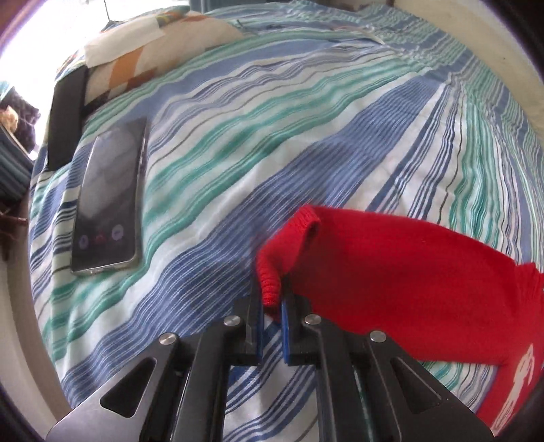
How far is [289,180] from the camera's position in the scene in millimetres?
137

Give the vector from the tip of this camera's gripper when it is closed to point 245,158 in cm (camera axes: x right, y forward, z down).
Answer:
(-1.6, 1.2, -8.2)

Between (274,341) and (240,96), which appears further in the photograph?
(240,96)

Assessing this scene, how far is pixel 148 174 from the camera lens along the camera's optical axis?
0.460 ft

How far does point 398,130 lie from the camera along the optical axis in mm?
170

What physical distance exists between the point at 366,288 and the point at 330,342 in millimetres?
54

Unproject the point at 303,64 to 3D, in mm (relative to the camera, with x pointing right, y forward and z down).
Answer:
(46, 212, -210)

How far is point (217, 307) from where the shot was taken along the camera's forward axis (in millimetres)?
104

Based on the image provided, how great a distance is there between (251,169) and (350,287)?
0.319 ft

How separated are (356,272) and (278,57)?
0.277 m

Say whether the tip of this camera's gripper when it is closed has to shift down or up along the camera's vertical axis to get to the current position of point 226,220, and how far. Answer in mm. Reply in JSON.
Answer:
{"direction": "up", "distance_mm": 37}

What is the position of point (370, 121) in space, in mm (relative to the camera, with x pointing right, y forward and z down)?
(101, 172, -102)

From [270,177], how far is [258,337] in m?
0.100

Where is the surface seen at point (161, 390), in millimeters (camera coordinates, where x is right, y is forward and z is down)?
(-31, 40, 48)

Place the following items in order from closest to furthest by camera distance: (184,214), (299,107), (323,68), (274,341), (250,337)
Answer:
1. (250,337)
2. (274,341)
3. (184,214)
4. (299,107)
5. (323,68)

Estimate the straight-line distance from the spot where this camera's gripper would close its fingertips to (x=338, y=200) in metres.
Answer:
0.069

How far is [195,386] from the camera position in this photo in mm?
43

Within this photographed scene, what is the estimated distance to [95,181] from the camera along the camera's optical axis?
0.456 ft

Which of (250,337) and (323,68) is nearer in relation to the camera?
(250,337)

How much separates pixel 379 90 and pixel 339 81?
2.28 inches

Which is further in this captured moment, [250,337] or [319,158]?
[319,158]

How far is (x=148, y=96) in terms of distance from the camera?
0.612ft

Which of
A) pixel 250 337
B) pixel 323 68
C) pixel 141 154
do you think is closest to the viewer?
pixel 250 337

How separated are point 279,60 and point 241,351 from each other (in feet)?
0.993

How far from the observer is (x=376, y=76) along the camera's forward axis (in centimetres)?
22.2

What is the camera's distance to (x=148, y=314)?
0.100 m

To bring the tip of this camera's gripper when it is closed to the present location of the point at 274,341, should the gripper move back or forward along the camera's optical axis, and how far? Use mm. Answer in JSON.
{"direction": "back", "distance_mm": 36}
